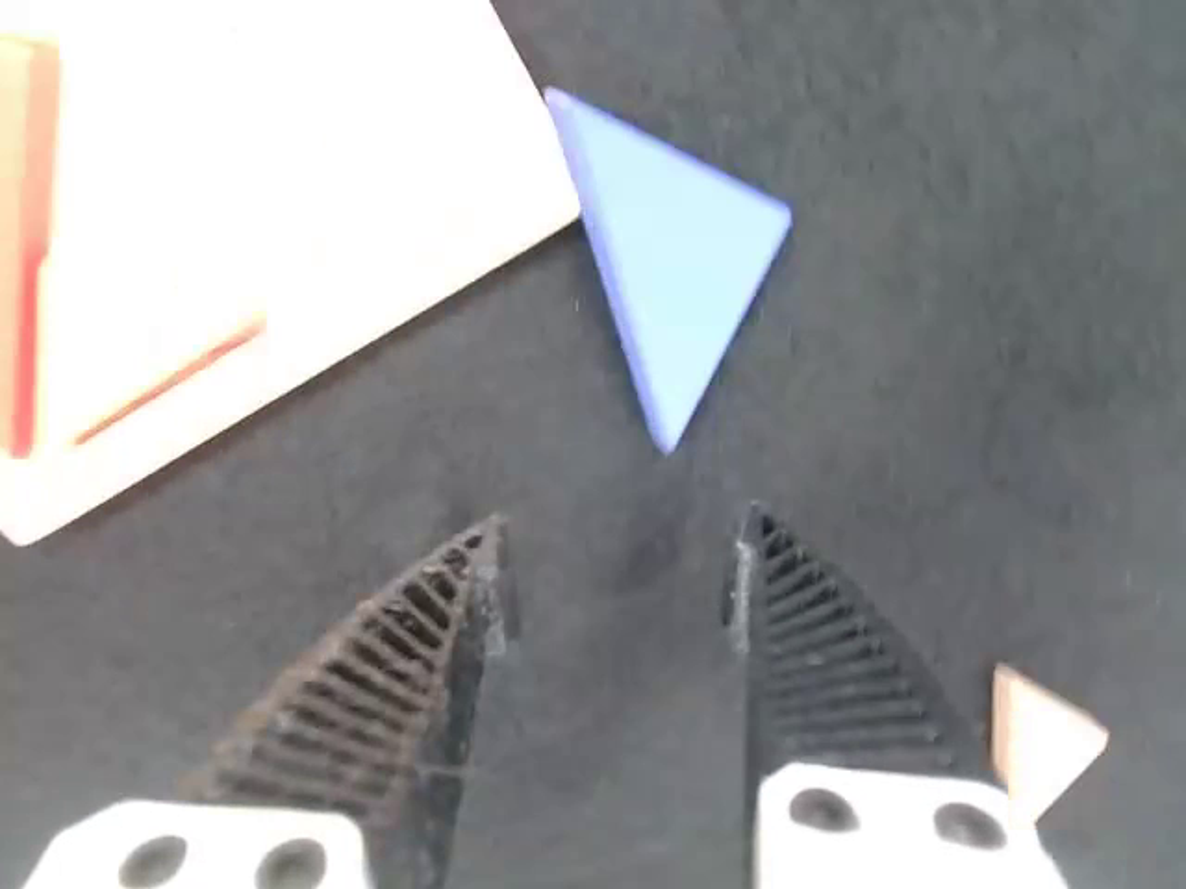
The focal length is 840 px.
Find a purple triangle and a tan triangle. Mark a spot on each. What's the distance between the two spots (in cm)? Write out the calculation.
Purple triangle: pixel (671, 278), depth ≈ 15.4 cm
Tan triangle: pixel (1047, 732), depth ≈ 20.2 cm
Offset across the image ≈ 13.8 cm
Depth offset = 20.2 - 15.4 = 4.8 cm
Total distance = √(offset across the image² + depth offset²) = √(13.8² + 4.8²) = 14.6 cm
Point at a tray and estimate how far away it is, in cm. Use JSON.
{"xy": [373, 243], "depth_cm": 15.0}
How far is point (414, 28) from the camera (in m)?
0.140
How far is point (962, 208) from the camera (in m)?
0.160
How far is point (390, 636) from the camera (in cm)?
10.3
